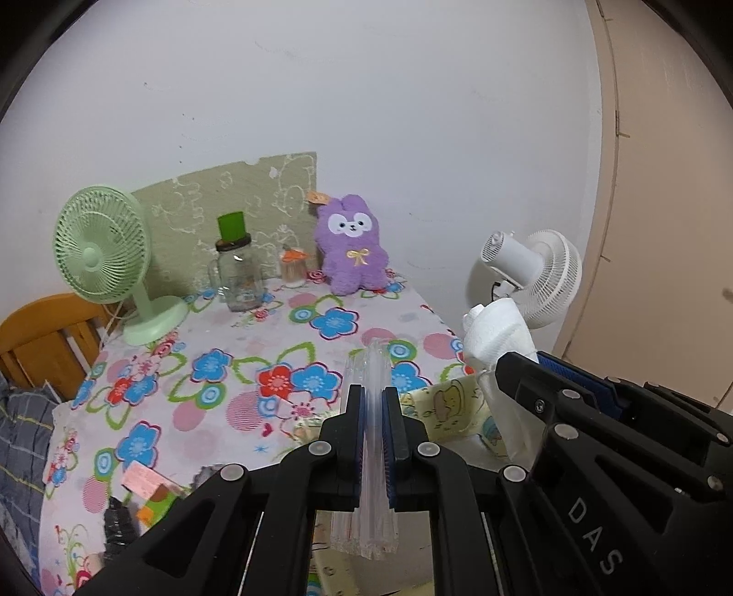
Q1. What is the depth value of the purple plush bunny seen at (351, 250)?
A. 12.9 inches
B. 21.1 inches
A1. B.

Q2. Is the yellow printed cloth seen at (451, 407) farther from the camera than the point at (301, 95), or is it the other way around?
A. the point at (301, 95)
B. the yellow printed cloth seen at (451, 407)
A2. A.

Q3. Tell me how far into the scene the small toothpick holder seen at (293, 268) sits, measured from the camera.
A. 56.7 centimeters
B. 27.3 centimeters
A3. A.

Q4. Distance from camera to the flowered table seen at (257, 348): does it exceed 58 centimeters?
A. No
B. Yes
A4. A.

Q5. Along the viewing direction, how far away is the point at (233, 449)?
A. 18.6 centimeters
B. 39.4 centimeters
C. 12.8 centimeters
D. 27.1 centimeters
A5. D.

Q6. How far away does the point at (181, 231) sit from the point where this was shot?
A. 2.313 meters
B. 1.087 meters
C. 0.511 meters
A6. C.

